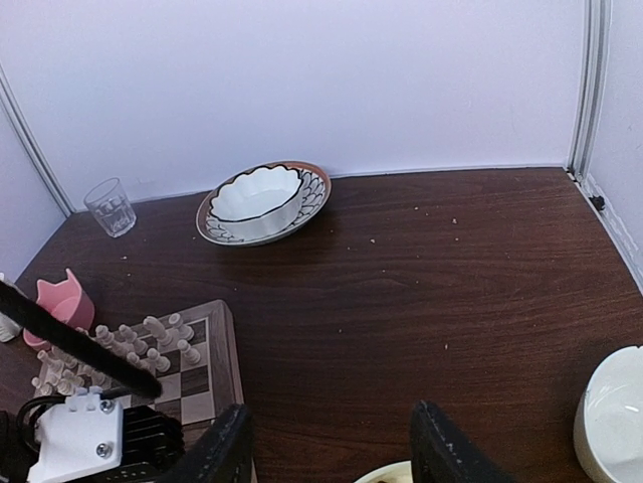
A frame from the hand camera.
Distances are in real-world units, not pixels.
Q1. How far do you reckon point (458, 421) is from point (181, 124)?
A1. 61.5 centimeters

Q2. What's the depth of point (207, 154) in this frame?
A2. 60.2 centimeters

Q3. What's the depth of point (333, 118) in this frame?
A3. 52.8 centimeters

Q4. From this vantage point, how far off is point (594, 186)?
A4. 45.1 centimeters

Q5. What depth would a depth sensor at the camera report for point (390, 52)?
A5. 44.7 centimeters

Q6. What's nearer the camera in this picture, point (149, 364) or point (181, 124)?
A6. Point (149, 364)

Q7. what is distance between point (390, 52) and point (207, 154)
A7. 37.2 centimeters

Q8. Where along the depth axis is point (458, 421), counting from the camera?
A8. 24.2 centimeters

